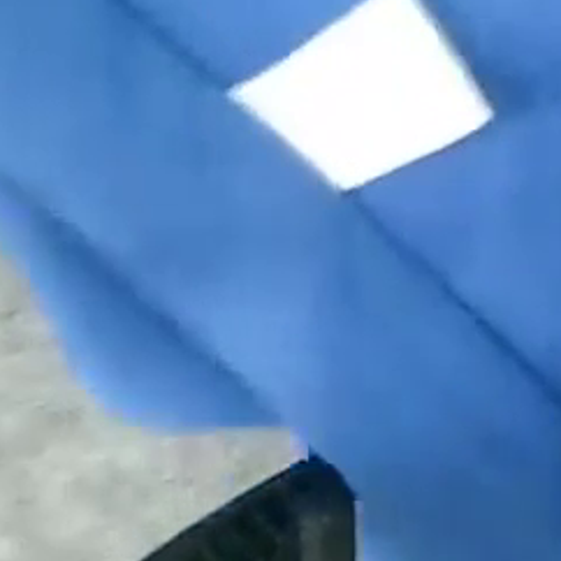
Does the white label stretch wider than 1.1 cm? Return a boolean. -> true
